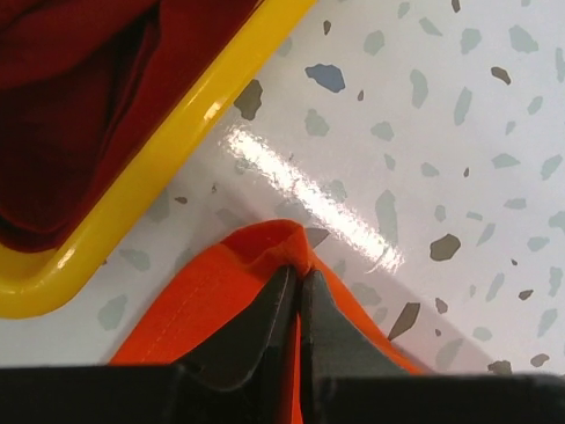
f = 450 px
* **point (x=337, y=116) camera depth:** 210 millimetres.
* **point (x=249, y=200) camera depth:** 208 millimetres.
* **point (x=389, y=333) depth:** 239 millimetres.
